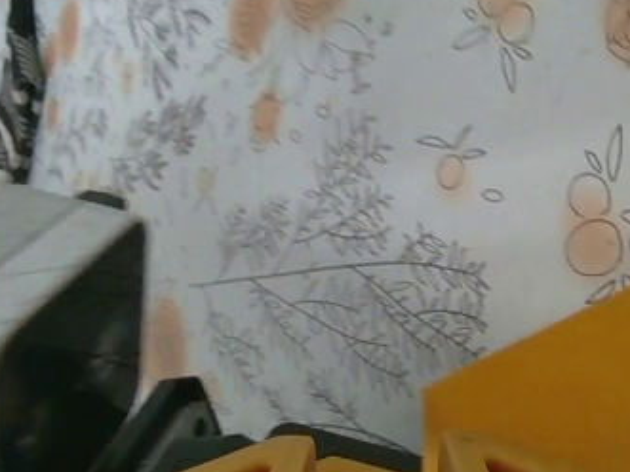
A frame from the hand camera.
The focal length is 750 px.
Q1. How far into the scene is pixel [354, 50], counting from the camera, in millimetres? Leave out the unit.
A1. 205

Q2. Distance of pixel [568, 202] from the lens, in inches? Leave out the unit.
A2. 5.7

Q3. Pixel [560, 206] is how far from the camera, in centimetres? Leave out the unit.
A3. 14.7

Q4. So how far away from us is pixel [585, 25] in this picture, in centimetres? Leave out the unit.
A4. 14.1

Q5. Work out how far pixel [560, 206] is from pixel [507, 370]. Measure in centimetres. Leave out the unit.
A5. 7.6

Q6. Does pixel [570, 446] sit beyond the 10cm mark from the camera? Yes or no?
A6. no

